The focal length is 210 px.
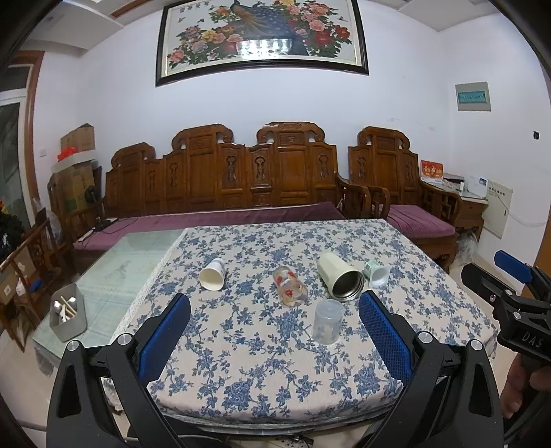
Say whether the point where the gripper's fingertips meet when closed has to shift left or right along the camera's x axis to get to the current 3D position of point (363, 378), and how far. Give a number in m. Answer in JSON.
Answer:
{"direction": "right", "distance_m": 0.158}

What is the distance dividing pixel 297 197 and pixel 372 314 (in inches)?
60.09

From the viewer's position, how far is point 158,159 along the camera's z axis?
1.514 metres

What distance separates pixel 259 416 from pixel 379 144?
185.2 centimetres

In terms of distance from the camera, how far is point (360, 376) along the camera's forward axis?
0.299 m

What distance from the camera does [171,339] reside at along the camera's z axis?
3.27 inches

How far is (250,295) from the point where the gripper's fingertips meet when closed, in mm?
429

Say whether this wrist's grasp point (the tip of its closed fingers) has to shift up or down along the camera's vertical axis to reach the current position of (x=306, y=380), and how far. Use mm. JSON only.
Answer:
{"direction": "down", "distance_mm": 224}

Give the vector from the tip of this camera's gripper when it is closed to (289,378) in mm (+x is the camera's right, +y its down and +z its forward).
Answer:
(26, 222, 183)

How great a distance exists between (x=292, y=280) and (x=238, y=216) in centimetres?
100.6

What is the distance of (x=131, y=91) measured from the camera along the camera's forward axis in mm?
1268

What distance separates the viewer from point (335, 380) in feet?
0.982

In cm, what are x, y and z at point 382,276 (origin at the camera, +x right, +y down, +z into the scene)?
(29.8, 11.7, 52.8)

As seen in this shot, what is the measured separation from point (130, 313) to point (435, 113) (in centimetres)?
256.3

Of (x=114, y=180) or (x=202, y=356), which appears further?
(x=114, y=180)

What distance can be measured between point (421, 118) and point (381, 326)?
7.118 feet

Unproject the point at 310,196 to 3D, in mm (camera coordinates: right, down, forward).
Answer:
(269, -290, 1585)

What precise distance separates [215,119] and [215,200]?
0.657 m

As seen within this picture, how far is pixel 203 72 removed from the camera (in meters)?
1.273

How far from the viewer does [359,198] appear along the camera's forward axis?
1119mm

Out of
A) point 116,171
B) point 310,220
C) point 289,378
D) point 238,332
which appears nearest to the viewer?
point 289,378

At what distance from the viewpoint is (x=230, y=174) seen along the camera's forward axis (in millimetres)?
1551

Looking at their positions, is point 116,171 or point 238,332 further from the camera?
point 116,171

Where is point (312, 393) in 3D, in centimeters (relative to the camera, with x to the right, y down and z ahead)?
(6.2, 27.0, 28.1)

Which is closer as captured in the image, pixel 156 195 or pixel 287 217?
pixel 287 217

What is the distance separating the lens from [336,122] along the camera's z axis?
1.472m

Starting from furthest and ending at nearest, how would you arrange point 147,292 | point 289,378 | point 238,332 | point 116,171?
point 116,171
point 147,292
point 238,332
point 289,378
